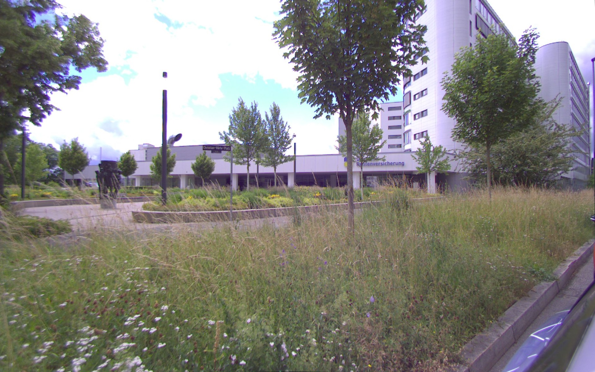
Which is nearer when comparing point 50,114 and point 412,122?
point 50,114

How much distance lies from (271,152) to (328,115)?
1682 cm

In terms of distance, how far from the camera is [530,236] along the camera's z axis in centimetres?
645

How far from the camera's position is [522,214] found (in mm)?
7667

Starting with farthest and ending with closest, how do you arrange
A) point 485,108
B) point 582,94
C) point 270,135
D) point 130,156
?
point 582,94, point 130,156, point 270,135, point 485,108

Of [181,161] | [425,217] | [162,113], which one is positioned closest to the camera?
[425,217]

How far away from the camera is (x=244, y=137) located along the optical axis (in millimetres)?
20026

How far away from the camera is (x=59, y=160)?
30.5 meters

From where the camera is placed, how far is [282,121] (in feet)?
75.2

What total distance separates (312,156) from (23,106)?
35902 mm

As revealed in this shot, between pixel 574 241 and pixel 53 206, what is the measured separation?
29.1 meters

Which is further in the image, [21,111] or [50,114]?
[50,114]

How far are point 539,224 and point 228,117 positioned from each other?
17639 mm

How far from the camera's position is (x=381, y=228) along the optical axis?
21.5ft

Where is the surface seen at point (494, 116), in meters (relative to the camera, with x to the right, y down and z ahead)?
(7.02, -2.20, 10.75)

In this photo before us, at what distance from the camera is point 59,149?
30.3 m

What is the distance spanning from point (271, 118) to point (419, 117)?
36.5m

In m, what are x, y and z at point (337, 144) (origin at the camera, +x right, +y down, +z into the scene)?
(3.06, -2.59, 21.70)

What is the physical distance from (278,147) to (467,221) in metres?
18.0

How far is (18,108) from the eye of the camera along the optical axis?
9357mm

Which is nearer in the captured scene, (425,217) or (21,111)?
(425,217)

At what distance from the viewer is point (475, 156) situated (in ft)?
58.8

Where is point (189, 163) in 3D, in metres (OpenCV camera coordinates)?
(-17.33, -3.00, 51.42)
